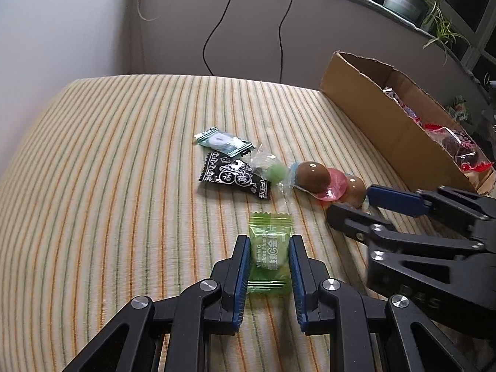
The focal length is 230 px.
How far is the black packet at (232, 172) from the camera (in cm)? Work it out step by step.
Real size ≈ 4.9 cm
Endpoints: (204, 165), (269, 183)
Size in pixels = √((269 - 204)² + (183 - 165)²) = 67 px
Depth = focal length × real size / size in pixels = 230 × 4.9 / 67 = 16.8 cm
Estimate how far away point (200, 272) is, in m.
0.114
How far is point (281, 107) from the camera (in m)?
0.240
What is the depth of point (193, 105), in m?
0.207
